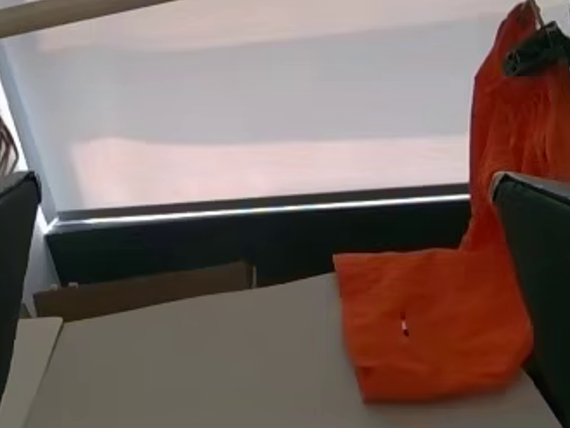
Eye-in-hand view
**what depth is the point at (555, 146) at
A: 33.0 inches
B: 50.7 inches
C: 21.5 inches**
C

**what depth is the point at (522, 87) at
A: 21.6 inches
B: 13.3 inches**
A

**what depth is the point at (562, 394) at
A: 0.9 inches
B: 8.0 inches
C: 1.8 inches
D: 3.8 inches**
D

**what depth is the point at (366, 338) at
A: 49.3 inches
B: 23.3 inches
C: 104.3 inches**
B

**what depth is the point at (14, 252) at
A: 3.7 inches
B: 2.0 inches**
A

